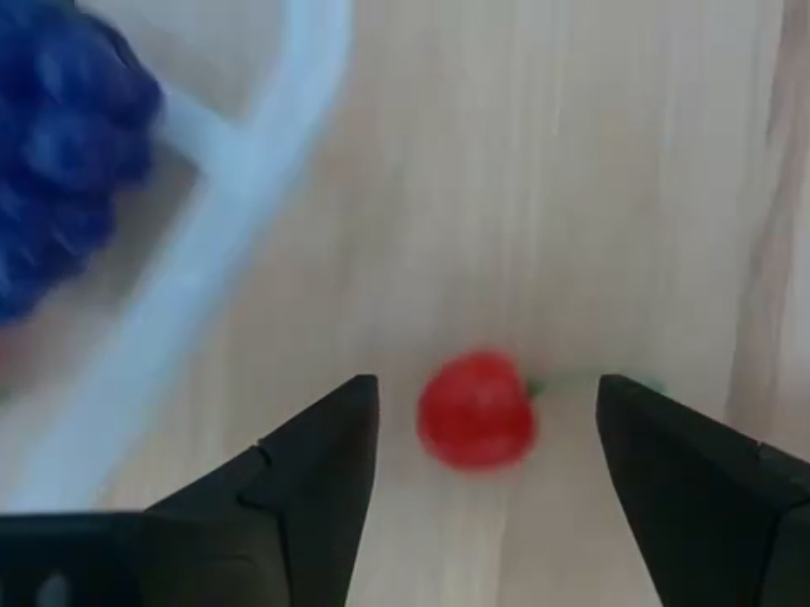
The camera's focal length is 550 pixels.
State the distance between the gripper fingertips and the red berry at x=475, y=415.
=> 0.4 cm.
